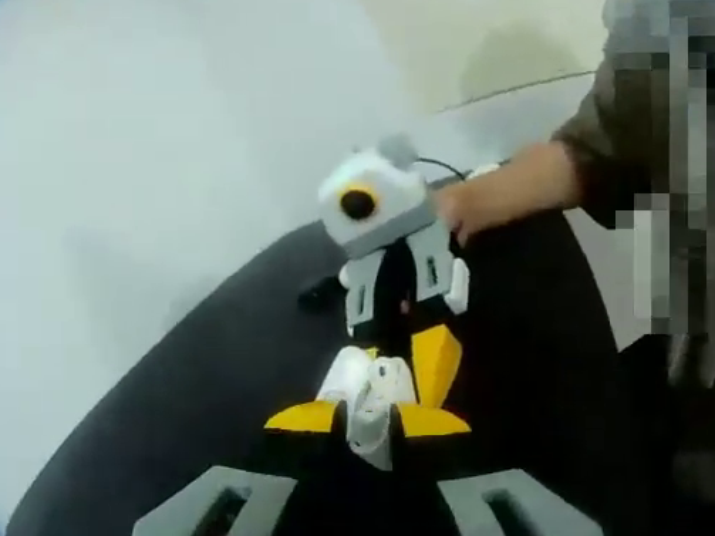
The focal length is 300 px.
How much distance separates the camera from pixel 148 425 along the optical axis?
244 millimetres

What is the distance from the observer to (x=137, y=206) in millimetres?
528

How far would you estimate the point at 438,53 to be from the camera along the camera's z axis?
0.536 metres

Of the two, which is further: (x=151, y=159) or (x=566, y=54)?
(x=151, y=159)

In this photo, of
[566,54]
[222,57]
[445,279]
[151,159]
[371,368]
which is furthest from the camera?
[222,57]

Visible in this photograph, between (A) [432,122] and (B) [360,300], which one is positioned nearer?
(B) [360,300]

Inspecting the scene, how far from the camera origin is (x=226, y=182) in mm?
752

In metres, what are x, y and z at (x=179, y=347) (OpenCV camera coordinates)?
(-0.297, 0.133, 0.427)

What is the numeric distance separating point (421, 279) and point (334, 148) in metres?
0.659

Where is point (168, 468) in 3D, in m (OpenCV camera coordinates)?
(-0.162, 0.170, 0.174)

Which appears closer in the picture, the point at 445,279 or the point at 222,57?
the point at 445,279

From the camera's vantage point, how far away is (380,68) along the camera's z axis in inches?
23.62

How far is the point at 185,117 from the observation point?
2.097 feet

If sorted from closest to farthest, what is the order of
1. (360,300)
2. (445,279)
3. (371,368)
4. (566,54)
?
(371,368), (445,279), (360,300), (566,54)

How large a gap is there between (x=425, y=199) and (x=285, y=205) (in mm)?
769

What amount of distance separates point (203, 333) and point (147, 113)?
22.44 inches

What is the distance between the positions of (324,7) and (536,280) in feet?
2.529

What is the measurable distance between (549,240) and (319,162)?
2.213ft

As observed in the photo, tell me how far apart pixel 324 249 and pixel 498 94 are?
1.696ft

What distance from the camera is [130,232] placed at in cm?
50.9

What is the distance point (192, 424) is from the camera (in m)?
0.224

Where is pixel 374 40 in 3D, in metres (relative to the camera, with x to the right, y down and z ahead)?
(0.035, -0.535, 0.561)

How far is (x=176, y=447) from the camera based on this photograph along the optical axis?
0.652 feet
